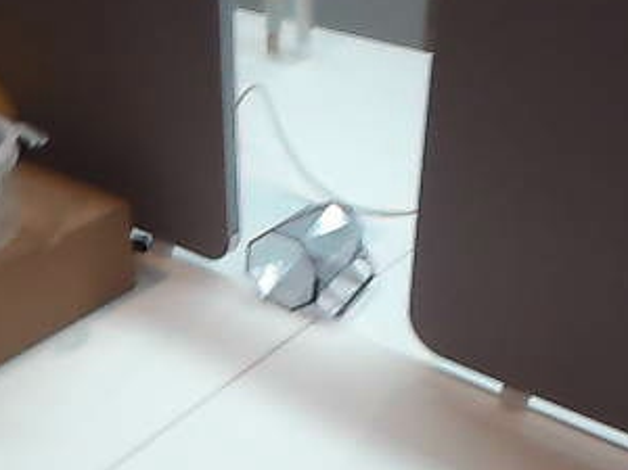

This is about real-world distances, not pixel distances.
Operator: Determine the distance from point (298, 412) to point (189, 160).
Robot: 9.9 in
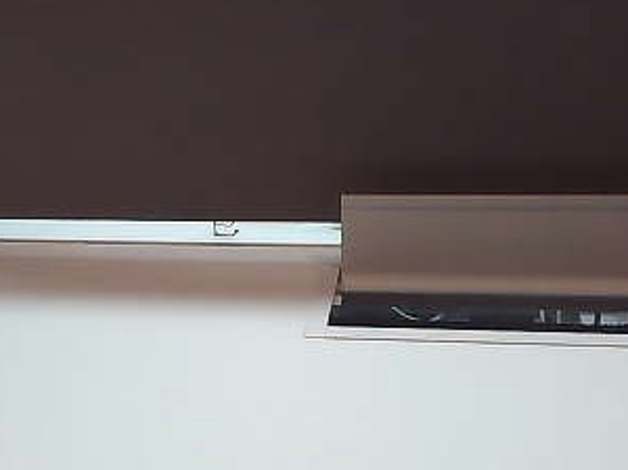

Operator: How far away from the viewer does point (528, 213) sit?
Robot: 24.9 in
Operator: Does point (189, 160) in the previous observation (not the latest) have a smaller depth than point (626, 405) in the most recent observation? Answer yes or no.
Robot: no
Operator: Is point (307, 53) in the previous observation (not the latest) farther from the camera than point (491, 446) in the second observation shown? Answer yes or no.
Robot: yes
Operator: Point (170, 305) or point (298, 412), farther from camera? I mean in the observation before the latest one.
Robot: point (170, 305)
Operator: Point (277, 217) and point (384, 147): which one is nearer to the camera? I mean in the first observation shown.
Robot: point (277, 217)
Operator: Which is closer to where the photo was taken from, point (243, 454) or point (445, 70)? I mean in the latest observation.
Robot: point (243, 454)
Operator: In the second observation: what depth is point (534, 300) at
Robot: 24.1 in
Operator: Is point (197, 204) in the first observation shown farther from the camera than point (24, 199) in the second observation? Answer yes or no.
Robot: yes
